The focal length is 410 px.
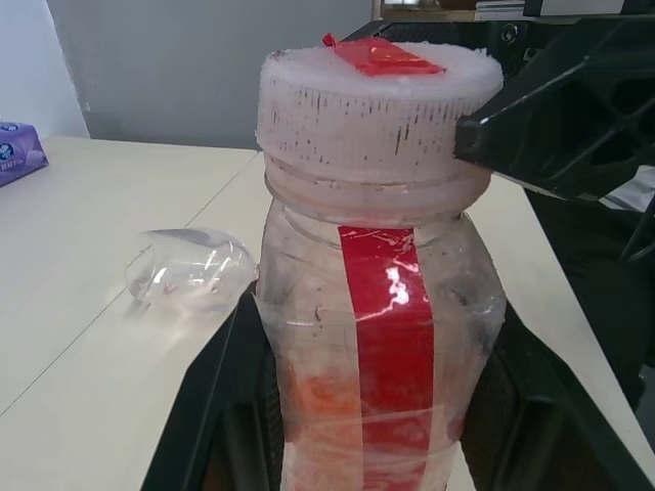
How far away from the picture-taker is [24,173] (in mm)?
542

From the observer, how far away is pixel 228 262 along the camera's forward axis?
0.972 ft

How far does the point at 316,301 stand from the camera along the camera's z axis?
0.198 ft

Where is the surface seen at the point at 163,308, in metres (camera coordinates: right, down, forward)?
(-0.129, 0.047, 0.318)

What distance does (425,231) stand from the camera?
0.06m

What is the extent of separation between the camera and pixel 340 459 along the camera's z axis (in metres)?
0.07

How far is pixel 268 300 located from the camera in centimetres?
6.7

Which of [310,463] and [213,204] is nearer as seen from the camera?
[310,463]

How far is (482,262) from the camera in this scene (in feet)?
0.21

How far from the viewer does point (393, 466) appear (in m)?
0.07

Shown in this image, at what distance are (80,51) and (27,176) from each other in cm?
27.8

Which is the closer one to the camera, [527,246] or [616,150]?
[616,150]

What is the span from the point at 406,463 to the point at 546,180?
0.175ft

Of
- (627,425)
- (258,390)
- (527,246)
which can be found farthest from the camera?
(527,246)

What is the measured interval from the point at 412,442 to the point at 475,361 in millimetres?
18

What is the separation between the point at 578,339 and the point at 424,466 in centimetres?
27.7

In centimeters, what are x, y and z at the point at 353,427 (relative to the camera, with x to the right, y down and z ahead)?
(0.5, 2.9, 6.6)
